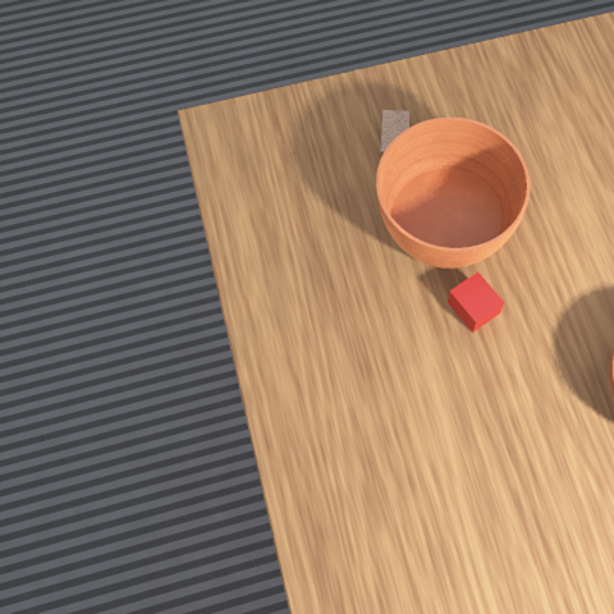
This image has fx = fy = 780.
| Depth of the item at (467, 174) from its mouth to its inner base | 7.1 cm |
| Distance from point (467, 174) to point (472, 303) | 16.6 cm |
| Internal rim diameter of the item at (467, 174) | 14.8 cm |
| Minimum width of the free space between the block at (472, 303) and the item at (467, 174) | 1.0 cm |
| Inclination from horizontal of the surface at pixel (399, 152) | 84 deg |
